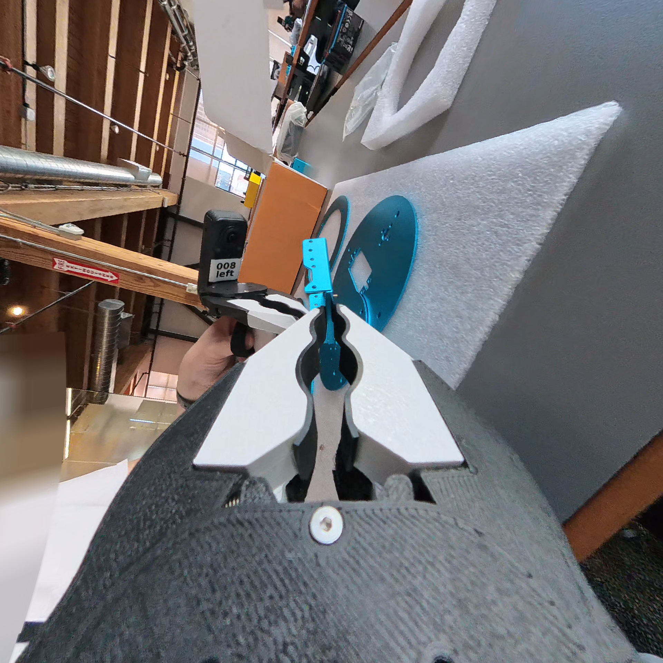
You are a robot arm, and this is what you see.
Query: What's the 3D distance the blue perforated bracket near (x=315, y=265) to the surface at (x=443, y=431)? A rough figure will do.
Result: About 96 mm.
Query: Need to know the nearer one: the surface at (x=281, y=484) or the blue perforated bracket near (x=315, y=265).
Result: The surface at (x=281, y=484).
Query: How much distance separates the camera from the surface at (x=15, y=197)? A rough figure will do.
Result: About 2720 mm.
